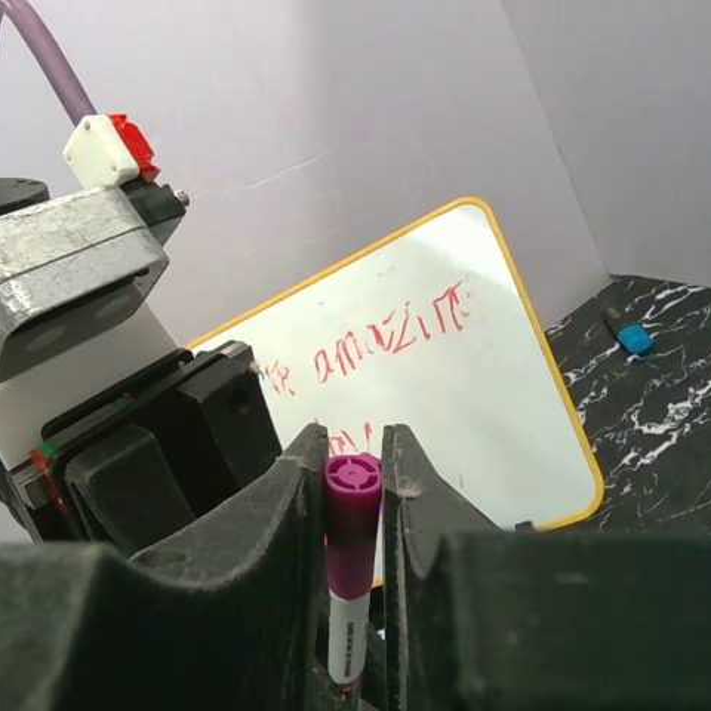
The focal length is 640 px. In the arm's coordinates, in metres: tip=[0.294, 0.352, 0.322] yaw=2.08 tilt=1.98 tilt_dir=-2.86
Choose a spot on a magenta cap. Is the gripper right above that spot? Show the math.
Magenta cap: at (353, 470)
Where the gripper would land: below the image
Offset right in the image: about 0.003 m
Offset up in the image: about -0.022 m (measured parallel to the ground, though from here the point appears above the landing spot)
Image right, in the arm's axes = (cos(yaw), sin(yaw)) = (cos(2.08), sin(2.08)) = (-0.487, 0.873)
Image up, in the arm's axes = (-sin(yaw), cos(yaw)) = (-0.873, -0.487)
Move = offset right * image right + offset up * image up = 0.003 * (-0.487, 0.873) + (-0.022) * (-0.873, -0.487) = (0.018, 0.013) m
Goal = tip + move = (0.294, 0.352) + (0.018, 0.013) = (0.312, 0.365) m
Length of the move = sqrt(0.018^2 + 0.013^2) = 0.022 m
Lined up (within 0.02 m)? 0.022 >= 0.02, so no
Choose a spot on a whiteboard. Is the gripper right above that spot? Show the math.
Whiteboard: at (402, 341)
Where the gripper would land: below the image
Offset right in the image: about -0.035 m
Offset up in the image: about 0.381 m
Image right, in the arm's axes = (cos(yaw), sin(yaw)) = (cos(2.08), sin(2.08)) = (-0.487, 0.873)
Image up, in the arm's axes = (-sin(yaw), cos(yaw)) = (-0.873, -0.487)
Move = offset right * image right + offset up * image up = -0.035 * (-0.487, 0.873) + 0.381 * (-0.873, -0.487) = (-0.316, -0.216) m
Goal = tip + move = (0.294, 0.352) + (-0.316, -0.216) = (-0.022, 0.136) m
Length of the move = sqrt((-0.316)^2 + (-0.216)^2) = 0.383 m
Lined up (within 0.02 m)? 0.383 >= 0.02, so no
